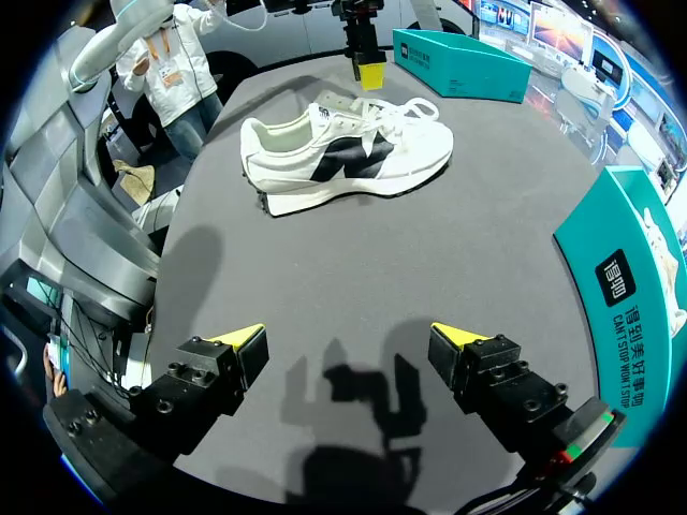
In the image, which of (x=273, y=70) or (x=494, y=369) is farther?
(x=273, y=70)

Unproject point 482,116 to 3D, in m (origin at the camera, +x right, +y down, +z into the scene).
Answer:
(0.301, -0.293, 0.385)

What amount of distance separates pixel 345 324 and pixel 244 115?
598 millimetres

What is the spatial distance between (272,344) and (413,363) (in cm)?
14.4

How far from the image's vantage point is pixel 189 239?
0.302 meters

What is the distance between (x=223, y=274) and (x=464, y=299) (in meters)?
0.289

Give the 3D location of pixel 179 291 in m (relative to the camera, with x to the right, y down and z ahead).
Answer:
(-0.243, 0.064, 0.258)

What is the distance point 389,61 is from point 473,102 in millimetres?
419

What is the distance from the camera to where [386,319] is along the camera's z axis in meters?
0.216

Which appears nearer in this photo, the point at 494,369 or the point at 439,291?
the point at 494,369

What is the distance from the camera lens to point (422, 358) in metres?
0.191

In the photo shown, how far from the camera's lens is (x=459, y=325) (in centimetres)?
20.0

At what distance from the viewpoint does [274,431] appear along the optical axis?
0.542ft

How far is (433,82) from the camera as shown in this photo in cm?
44.0

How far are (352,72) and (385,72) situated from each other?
10.8 centimetres

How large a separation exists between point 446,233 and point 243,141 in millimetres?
259

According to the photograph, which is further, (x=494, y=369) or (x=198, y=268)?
(x=198, y=268)

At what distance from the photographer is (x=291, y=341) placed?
0.214 meters

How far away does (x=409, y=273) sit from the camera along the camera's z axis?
237 mm

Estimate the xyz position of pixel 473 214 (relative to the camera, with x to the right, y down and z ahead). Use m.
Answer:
(0.163, -0.043, 0.263)

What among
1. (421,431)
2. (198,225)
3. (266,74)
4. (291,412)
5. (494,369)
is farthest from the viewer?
(266,74)

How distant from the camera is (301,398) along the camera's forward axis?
18.3 cm

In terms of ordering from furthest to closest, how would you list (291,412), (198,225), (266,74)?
(266,74)
(198,225)
(291,412)
